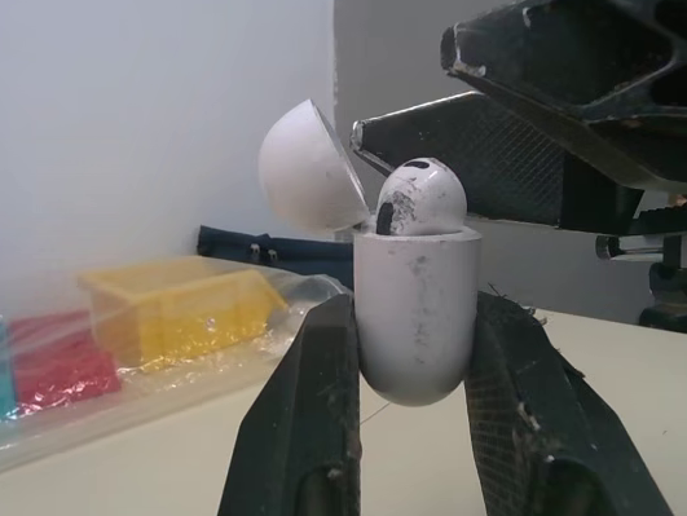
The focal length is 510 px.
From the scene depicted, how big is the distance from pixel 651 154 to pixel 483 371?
0.038 metres

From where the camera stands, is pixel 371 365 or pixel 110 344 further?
pixel 110 344

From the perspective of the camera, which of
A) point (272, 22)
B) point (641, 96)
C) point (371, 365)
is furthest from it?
point (272, 22)

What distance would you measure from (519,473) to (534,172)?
59mm

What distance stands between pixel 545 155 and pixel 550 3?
37mm

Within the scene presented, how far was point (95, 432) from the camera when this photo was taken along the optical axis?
1.216ft

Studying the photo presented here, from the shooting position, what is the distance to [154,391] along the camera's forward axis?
40.5 cm

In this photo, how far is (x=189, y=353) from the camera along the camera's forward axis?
45.4cm

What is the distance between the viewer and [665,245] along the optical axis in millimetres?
100

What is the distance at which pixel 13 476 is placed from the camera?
1.070ft

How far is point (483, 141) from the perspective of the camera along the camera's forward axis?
97 mm

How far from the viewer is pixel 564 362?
7.4cm

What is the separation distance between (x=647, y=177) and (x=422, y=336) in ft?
0.127

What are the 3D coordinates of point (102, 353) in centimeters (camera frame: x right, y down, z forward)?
(-19.7, 7.9, 42.4)

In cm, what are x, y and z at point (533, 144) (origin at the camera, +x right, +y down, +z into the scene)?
(3.7, -2.2, 9.6)

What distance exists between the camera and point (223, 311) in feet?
1.595

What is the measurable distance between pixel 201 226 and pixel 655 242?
0.708 m

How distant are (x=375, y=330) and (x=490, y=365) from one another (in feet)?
0.061

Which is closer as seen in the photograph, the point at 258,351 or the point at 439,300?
the point at 439,300

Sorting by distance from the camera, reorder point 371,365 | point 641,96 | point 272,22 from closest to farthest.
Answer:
point 641,96, point 371,365, point 272,22

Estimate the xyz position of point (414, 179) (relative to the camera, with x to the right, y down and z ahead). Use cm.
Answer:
(1.0, -1.1, 7.4)

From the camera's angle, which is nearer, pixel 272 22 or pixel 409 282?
pixel 409 282

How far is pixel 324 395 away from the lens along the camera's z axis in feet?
0.226
